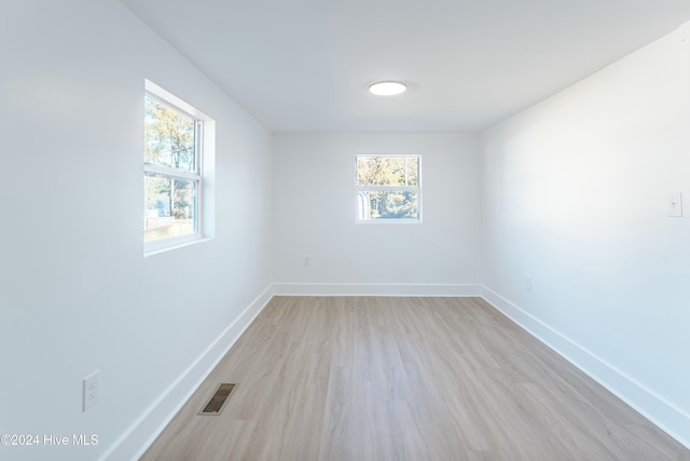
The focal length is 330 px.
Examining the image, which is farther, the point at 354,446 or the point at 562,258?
the point at 562,258

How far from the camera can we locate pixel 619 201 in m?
2.21

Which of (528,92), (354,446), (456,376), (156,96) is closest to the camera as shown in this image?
(354,446)

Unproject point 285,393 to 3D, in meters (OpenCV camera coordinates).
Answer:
(-0.39, 1.07, 2.16)

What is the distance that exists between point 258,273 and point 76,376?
8.58ft

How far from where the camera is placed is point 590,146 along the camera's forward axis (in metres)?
2.47

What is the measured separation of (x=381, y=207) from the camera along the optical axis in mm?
4641

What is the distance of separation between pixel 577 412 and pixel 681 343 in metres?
0.67

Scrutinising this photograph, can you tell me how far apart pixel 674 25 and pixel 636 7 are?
1.26ft

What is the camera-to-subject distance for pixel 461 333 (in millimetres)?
3225

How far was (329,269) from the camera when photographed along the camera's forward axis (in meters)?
4.57

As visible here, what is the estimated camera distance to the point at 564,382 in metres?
2.30

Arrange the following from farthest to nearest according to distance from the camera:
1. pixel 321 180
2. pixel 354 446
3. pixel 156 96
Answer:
pixel 321 180
pixel 156 96
pixel 354 446

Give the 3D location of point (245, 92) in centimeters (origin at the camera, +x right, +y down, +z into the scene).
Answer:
(-85, -118, 281)

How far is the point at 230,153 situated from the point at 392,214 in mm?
2432

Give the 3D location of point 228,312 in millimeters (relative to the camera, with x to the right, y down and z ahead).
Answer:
(-1044, 732, 2936)

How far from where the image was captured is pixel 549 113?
117 inches

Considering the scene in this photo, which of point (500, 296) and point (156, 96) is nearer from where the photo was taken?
point (156, 96)

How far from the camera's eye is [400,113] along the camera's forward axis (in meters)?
3.52

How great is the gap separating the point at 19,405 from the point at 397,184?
4.16 metres

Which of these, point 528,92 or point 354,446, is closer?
point 354,446

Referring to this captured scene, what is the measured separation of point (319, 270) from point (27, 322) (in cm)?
355

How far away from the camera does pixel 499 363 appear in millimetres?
2596
